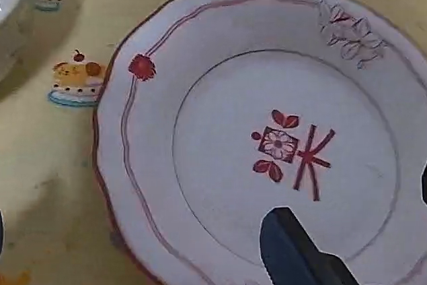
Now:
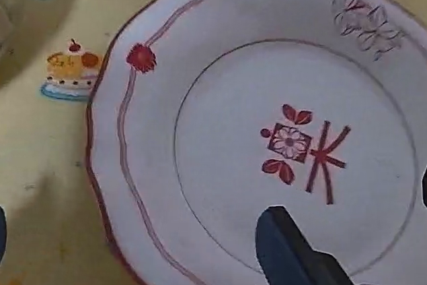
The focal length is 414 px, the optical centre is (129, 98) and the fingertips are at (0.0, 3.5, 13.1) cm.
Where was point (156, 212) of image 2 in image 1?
[157, 208]
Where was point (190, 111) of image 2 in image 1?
[187, 116]
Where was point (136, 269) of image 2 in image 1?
[140, 259]
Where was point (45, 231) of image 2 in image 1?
[51, 227]
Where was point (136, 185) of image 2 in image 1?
[139, 183]
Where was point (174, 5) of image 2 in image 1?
[172, 18]
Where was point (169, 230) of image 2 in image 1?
[169, 223]
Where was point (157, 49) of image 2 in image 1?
[156, 59]
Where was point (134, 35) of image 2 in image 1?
[136, 46]
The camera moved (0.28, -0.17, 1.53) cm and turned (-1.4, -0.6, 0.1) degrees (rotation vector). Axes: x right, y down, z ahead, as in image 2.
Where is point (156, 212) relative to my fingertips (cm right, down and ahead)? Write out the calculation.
Match in image 1: (157, 208)
Lens distortion: small
Corrected for the turn = (157, 208) rotated by (1.4, 0.6, -0.1) degrees = (161, 197)
Shift in y = 197 - 212 = -15 px
Pixels from centre = 197 - 98 = 99 px
Depth = (focal length · move down - pixels from centre · move ahead) / shift = (414 · (-0.17) - 99 · 1.53) / (-15) = (-70.38 - 151.47) / (-15) = -221.85 / (-15) = 14.8 cm
Right of the camera ≈ 1.0 cm
Down from the camera ≈ 4.2 cm
From the fingertips = (right, down, depth) - fingertips = (1.0, 4.2, 14.8) - (0.0, 3.5, 13.1) = (1.0, 0.7, 1.7) cm
Between the fingers? maybe
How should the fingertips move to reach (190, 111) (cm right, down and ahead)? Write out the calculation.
Match in image 1: (187, 116)
Lens distortion: small
Corrected for the turn = (187, 116) rotated by (1.4, 0.6, -0.1) degrees = (191, 106)
Shift in y = 106 - 111 = -5 px, too small to triangulate
Estimated depth ≈ 17.5 cm
Right of the camera = (x - centre x) · depth / focal length = (190 - 129) · 17.5 / 414 = 2.6 cm
Down from the camera = (y - centre y) · depth / focal length = (111 - 98) · 17.5 / 414 = 0.5 cm
From the fingertips = (right, down, depth) - fingertips = (2.6, 0.5, 17.5) - (0.0, 3.5, 13.1) = (2.6, -3.0, 4.4) cm
Between the fingers? no
